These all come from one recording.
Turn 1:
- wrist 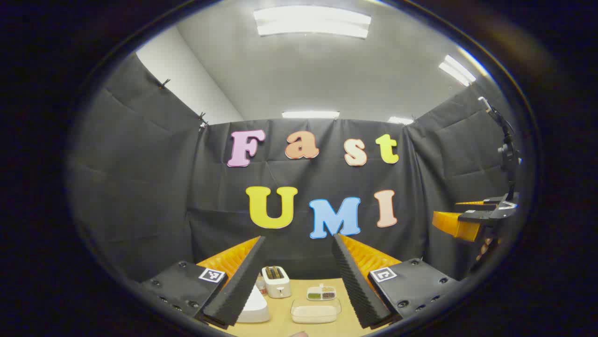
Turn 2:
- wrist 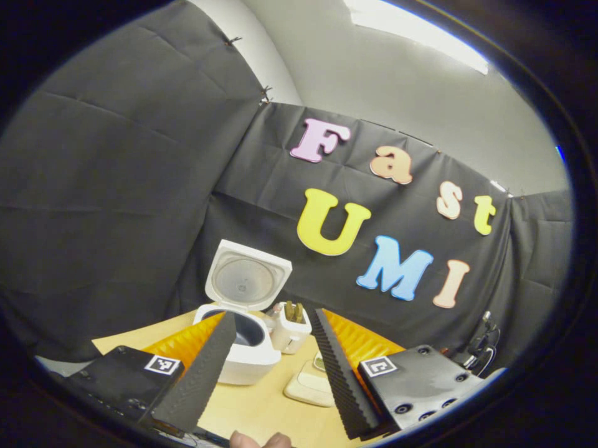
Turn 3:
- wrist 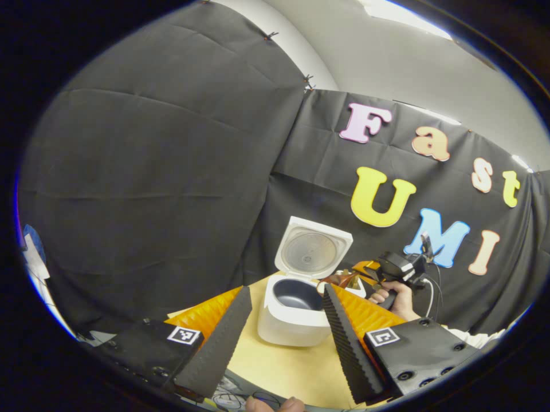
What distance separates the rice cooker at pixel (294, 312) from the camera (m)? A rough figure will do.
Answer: roughly 0.4 m
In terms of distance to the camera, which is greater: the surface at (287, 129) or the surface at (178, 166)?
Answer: the surface at (287, 129)
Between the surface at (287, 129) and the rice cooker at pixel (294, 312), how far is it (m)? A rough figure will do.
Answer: roughly 1.2 m
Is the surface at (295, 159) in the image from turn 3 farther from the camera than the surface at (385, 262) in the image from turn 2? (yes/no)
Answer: yes
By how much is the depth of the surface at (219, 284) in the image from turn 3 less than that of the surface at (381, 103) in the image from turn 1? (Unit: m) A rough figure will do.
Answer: 1.4 m
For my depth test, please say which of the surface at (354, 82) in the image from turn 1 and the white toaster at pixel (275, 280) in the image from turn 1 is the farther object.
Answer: the surface at (354, 82) in the image from turn 1
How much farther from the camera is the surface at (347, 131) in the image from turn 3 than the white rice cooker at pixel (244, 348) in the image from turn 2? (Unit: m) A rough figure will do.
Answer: 0.6 m
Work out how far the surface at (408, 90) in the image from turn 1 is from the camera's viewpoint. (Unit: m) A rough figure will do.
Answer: roughly 1.9 m
